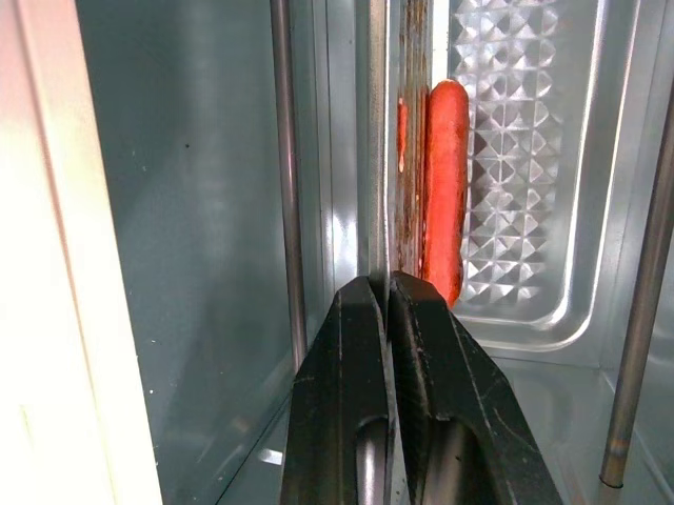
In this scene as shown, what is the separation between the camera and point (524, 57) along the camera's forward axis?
0.219 metres

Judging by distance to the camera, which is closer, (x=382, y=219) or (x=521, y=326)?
(x=382, y=219)

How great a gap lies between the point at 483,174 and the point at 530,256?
57 millimetres

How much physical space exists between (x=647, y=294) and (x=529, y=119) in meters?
0.145

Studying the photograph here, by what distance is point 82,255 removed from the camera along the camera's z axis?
3.11 inches

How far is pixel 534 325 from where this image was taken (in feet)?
0.818

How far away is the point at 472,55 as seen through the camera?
22.1 cm

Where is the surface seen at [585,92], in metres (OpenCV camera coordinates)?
(0.132, -0.084, 0.214)

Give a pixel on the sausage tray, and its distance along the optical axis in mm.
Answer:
[526, 189], 234 mm

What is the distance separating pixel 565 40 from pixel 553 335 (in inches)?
6.36

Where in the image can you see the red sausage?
(444,179)

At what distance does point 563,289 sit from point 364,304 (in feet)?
0.680

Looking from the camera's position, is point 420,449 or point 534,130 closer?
point 420,449

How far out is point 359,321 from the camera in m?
0.071

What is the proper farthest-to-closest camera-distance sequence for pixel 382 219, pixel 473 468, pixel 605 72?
1. pixel 605 72
2. pixel 382 219
3. pixel 473 468

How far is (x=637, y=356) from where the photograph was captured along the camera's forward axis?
4.46 inches

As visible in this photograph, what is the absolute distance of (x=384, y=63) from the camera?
0.079 m

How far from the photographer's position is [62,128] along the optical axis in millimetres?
84

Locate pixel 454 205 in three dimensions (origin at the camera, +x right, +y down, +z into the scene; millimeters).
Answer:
(59, -22, 199)
